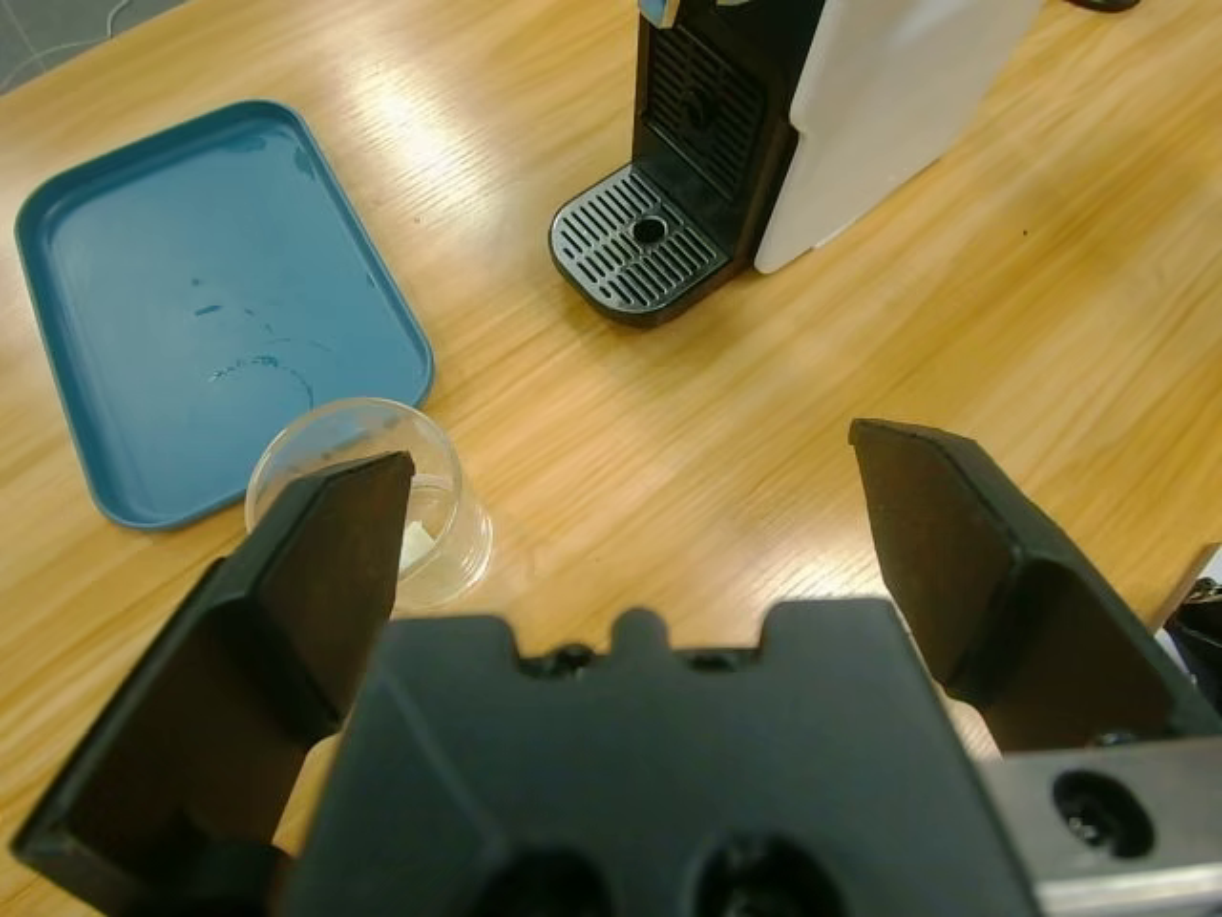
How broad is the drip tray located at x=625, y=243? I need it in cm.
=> approximately 8.0 cm
